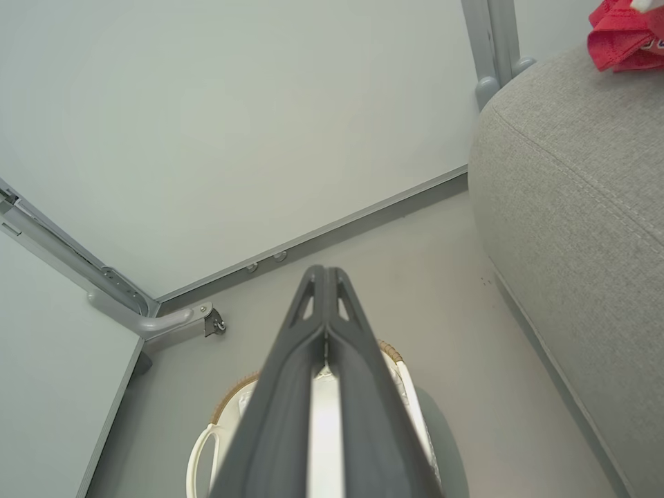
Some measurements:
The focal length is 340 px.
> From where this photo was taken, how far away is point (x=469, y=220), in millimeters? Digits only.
764
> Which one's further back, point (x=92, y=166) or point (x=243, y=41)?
point (x=92, y=166)
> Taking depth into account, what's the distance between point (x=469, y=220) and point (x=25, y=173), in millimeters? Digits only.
994
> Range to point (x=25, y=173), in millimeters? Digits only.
722
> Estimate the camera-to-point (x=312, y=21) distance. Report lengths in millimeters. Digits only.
603
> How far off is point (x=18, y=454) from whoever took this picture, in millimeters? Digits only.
521
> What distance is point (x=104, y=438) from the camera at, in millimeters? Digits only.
675
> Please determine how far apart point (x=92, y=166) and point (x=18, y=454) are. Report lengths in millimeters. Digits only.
581
